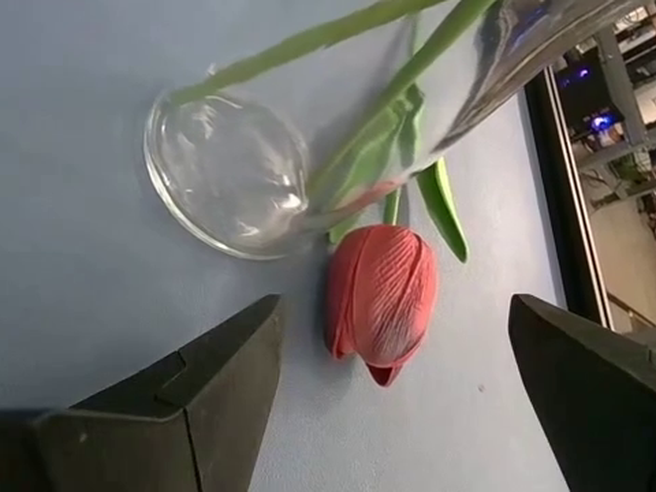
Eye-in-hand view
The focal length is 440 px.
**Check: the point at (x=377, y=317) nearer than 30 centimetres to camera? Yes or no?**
yes

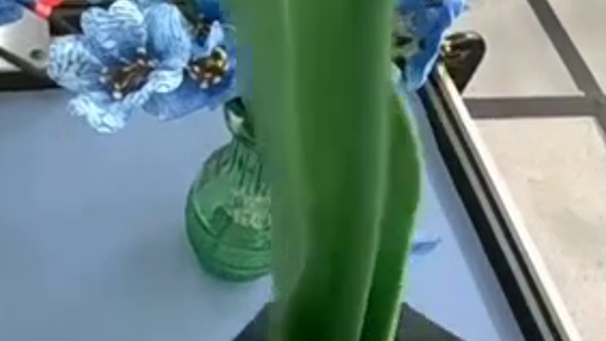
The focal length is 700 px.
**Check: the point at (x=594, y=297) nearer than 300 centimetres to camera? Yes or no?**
yes

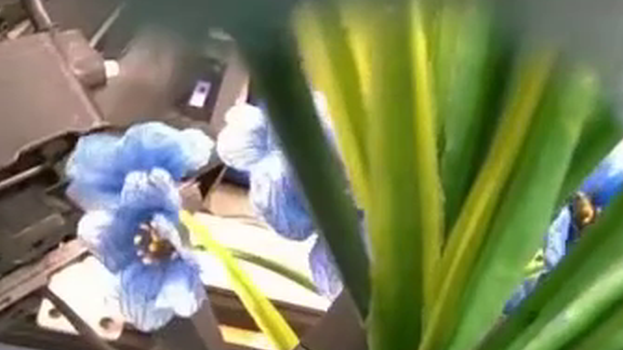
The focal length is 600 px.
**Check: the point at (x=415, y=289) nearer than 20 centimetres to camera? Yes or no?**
yes

